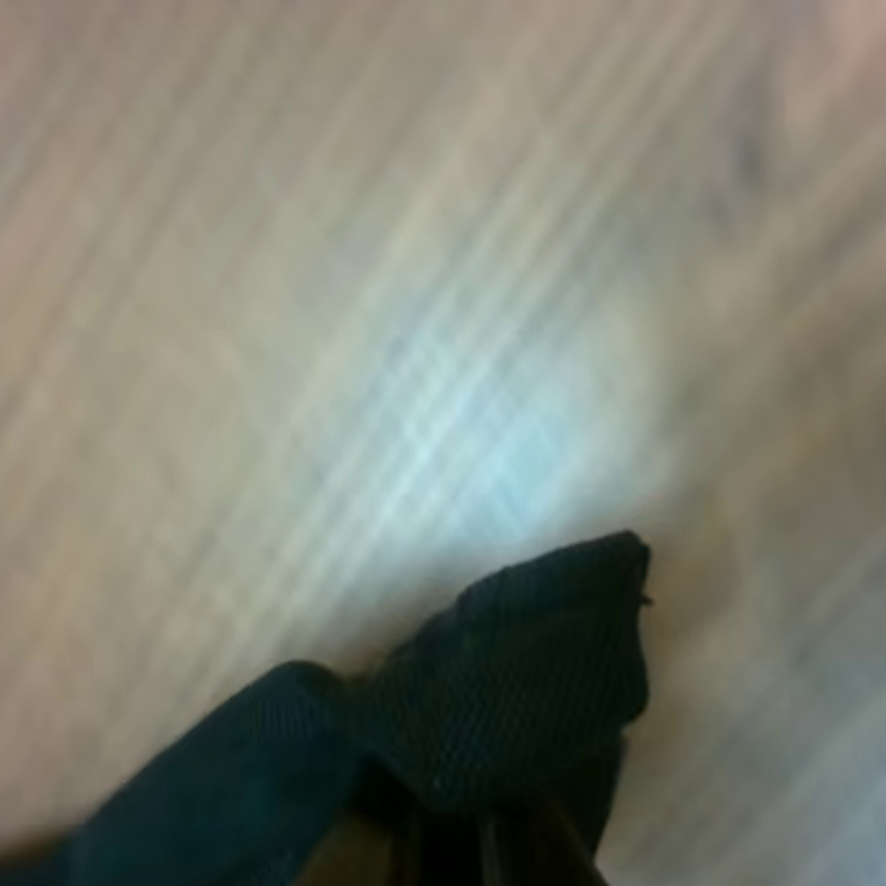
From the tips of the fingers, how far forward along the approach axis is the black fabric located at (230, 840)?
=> 2.5 centimetres
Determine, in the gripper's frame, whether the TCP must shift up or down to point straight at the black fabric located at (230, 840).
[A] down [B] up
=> A
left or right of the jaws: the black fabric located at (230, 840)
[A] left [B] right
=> A
